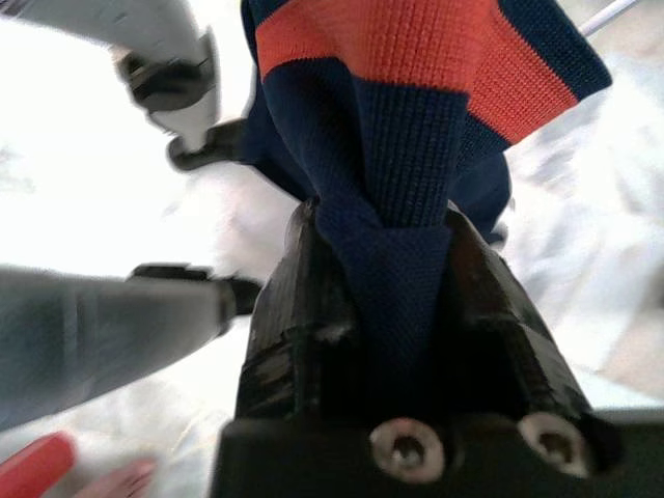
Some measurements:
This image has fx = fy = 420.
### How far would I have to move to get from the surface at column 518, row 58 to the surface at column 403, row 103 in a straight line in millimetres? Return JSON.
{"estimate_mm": 29}

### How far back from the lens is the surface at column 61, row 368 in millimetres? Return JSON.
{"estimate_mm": 209}

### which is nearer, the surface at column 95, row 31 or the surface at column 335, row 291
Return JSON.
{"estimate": "surface at column 335, row 291"}

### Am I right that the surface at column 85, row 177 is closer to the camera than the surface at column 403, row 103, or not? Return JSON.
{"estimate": false}

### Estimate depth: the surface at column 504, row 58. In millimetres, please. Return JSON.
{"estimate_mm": 71}

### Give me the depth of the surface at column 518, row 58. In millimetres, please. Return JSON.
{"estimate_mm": 72}

